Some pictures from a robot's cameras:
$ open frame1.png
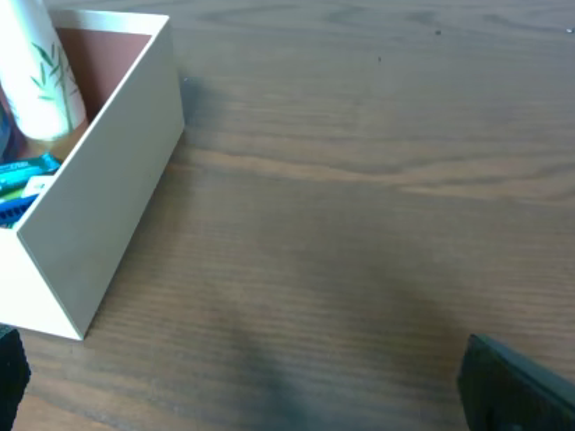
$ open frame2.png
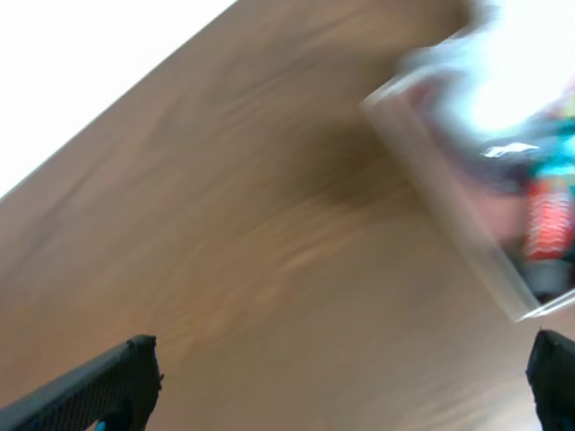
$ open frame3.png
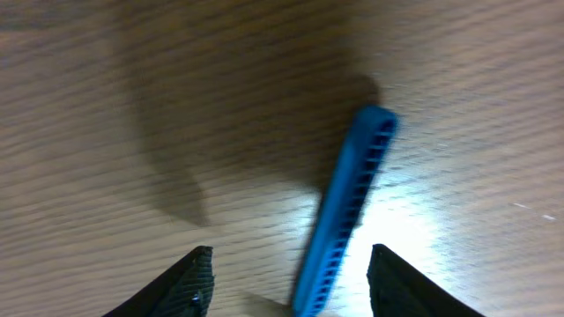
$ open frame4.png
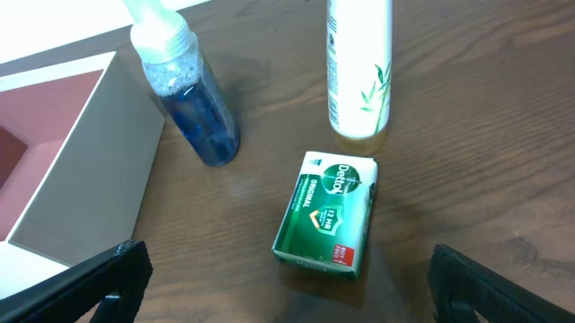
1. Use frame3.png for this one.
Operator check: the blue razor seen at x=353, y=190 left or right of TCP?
right
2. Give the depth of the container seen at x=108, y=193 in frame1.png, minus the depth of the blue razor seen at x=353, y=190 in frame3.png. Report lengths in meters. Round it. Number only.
0.16
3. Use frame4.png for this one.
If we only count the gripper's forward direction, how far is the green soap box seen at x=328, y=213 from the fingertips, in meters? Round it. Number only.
0.09
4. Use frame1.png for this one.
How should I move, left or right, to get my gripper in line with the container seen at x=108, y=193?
left
